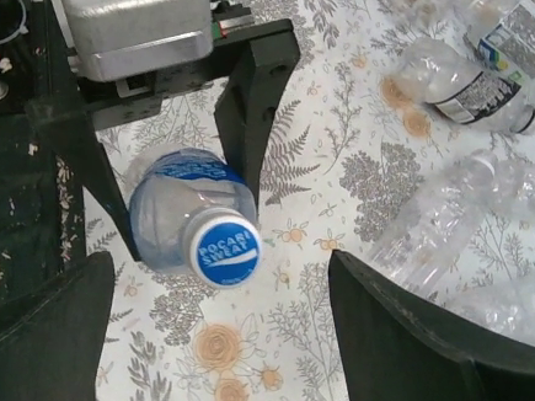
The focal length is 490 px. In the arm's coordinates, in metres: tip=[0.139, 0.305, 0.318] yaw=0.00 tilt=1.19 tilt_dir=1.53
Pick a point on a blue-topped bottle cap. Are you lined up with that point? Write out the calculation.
Blue-topped bottle cap: pixel (226, 249)
Going straight down, the gripper lands at: (210, 280)
Offset right in the picture ≈ 0.006 m
Offset up in the picture ≈ 0.012 m
Picture right, in the arm's axes = (cos(yaw), sin(yaw)) = (cos(0.00), sin(0.00)) = (1.000, 0.000)
Picture up, in the arm's axes = (-sin(yaw), cos(yaw)) = (0.000, 1.000)
Move = offset right × picture right + offset up × picture up = 0.006 × (1.000, 0.000) + 0.012 × (0.000, 1.000) = (0.006, 0.012) m
Goal = tip + move = (0.139, 0.305) + (0.006, 0.012) = (0.145, 0.317) m
Distance to move = √(0.006² + 0.012²) = 0.013 m
Lined up (within 0.02 m)? 0.013 < 0.02, so yes
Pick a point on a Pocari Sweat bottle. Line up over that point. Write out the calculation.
Pocari Sweat bottle: pixel (191, 240)
Going straight down, the gripper lands at: (210, 280)
Offset right in the picture ≈ -0.007 m
Offset up in the picture ≈ 0.015 m
Picture right, in the arm's axes = (cos(yaw), sin(yaw)) = (cos(0.00), sin(0.00)) = (1.000, 0.000)
Picture up, in the arm's axes = (-sin(yaw), cos(yaw)) = (0.000, 1.000)
Move = offset right × picture right + offset up × picture up = -0.007 × (1.000, 0.000) + 0.015 × (0.000, 1.000) = (-0.007, 0.015) m
Goal = tip + move = (0.139, 0.305) + (-0.007, 0.015) = (0.132, 0.320) m
Distance to move = √((-0.007)² + 0.015²) = 0.017 m
Lined up already (within 0.02 m)? 0.017 < 0.02, so yes
